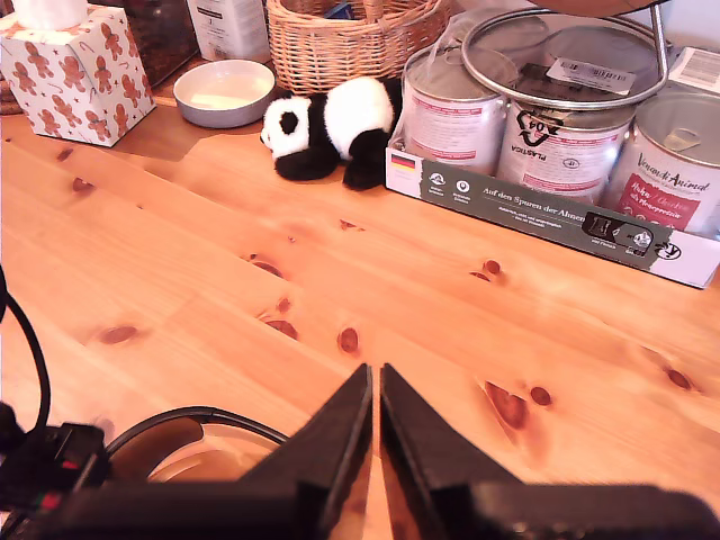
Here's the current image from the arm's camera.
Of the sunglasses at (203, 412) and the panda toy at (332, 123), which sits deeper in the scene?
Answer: the panda toy
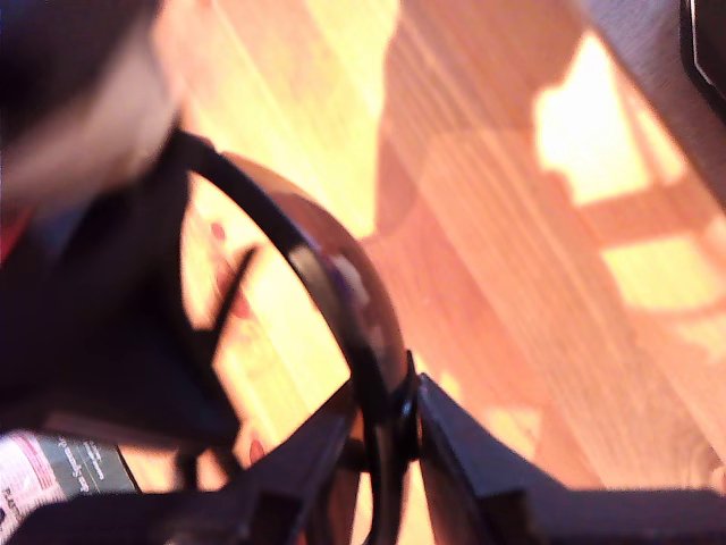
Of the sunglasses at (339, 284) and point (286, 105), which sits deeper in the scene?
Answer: point (286, 105)
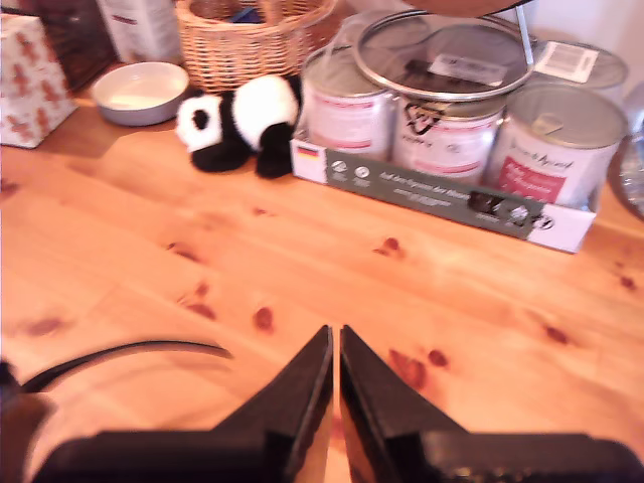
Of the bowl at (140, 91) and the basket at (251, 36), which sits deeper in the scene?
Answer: the bowl
